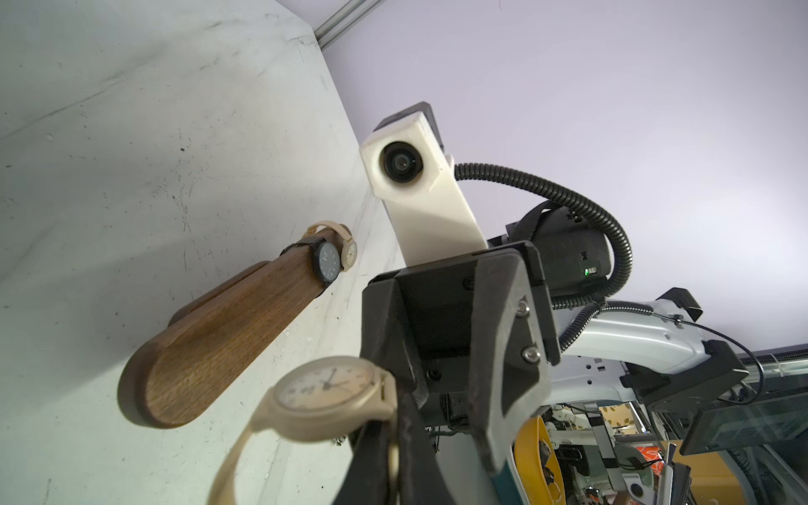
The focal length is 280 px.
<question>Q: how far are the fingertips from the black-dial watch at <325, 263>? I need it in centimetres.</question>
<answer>21.3 centimetres</answer>
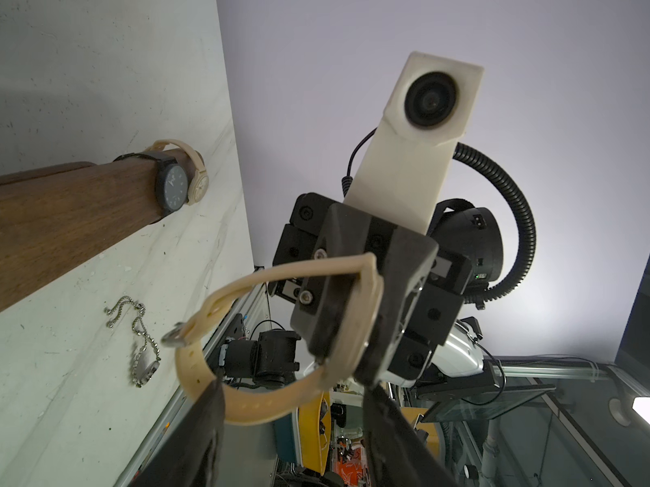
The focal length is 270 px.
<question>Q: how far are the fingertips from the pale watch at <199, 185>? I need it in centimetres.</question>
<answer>23.9 centimetres</answer>
